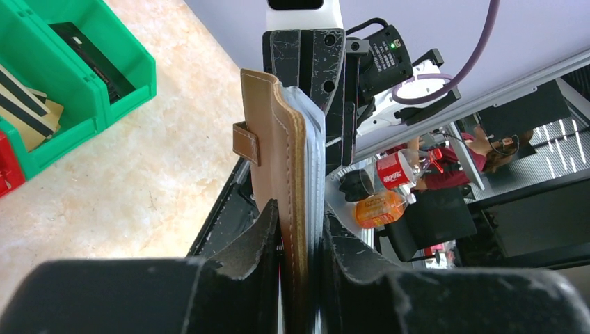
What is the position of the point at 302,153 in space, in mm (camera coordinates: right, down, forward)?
(1, -4, 86)

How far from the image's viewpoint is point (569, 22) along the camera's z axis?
68.0 cm

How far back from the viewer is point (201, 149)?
0.596 m

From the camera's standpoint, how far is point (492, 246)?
4.290 m

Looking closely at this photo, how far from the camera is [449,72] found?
79.2 centimetres

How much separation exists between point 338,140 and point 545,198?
17.043 feet

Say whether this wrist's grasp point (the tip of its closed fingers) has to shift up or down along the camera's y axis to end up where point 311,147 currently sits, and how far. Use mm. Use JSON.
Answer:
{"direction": "up", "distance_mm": 25}

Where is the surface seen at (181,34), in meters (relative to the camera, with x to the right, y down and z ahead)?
(-0.271, -0.302, 0.680)

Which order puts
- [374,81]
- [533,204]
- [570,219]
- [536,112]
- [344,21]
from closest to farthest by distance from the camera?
1. [374,81]
2. [344,21]
3. [536,112]
4. [570,219]
5. [533,204]

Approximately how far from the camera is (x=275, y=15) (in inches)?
8.32

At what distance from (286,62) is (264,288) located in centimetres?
15.7

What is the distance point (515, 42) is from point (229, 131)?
723 mm

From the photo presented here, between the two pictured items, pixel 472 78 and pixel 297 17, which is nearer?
pixel 297 17

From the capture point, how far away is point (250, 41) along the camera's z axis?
2.621 ft

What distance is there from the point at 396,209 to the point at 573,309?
997mm

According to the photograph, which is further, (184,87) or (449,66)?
(449,66)

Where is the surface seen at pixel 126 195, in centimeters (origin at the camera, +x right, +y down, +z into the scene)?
(-25.7, 4.3, 44.2)

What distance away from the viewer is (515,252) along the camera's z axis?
4.097 metres

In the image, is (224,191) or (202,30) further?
(202,30)

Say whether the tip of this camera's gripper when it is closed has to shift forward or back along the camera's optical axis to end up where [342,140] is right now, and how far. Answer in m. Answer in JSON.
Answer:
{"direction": "forward", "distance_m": 0.081}

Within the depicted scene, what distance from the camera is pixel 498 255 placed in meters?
4.199

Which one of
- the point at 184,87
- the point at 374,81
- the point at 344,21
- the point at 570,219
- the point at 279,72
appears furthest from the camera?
the point at 570,219

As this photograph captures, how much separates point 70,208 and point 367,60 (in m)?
0.399

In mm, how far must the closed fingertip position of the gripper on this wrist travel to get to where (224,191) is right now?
484

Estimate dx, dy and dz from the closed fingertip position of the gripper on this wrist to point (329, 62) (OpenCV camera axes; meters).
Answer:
(0.020, -0.089, 0.051)

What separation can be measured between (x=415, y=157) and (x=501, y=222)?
14.337 ft

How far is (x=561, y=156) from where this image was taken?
416.4cm
